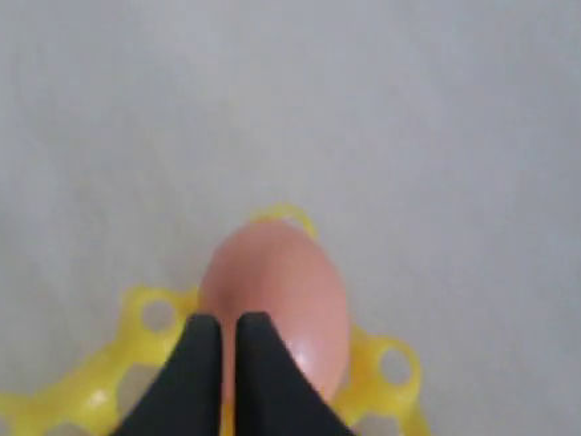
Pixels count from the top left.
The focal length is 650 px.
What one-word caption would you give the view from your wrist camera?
Egg

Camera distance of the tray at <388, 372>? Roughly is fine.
23 centimeters.

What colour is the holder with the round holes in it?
The holder is yellow.

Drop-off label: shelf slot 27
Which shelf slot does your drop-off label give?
Shelf slot 27

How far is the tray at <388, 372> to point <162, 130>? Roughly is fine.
12 centimeters.

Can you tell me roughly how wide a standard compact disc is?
A standard compact disc is 12 centimetres across.

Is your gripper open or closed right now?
My gripper looks nearly closed, with only a narrow gap between the finger tips.

